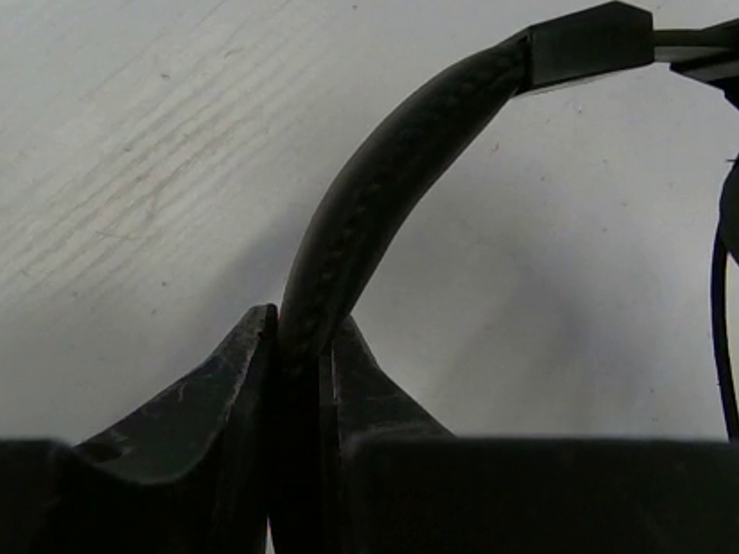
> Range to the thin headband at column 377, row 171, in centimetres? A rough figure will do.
12
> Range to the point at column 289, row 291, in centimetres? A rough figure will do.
12
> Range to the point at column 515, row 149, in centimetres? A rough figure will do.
25
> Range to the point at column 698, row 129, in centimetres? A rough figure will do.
28
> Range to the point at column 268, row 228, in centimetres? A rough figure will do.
21
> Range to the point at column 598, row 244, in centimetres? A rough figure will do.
26
